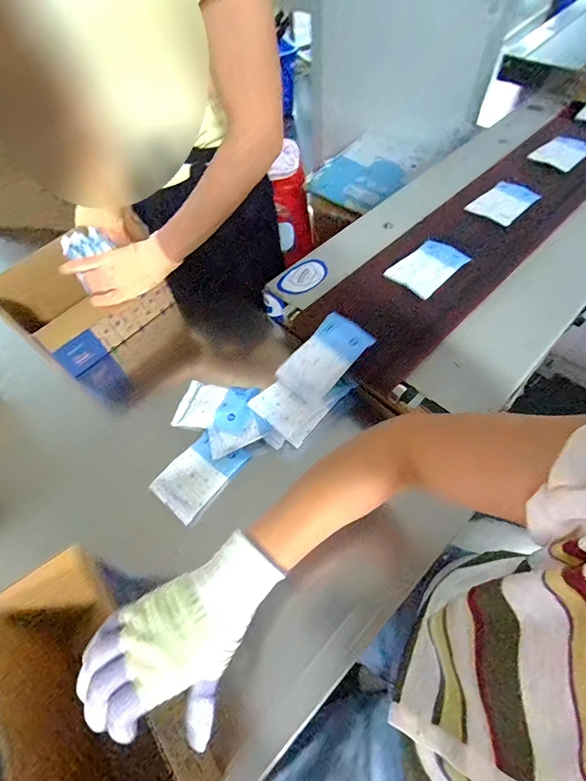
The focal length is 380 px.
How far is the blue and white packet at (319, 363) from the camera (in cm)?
56.5
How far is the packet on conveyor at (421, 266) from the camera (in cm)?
65.5
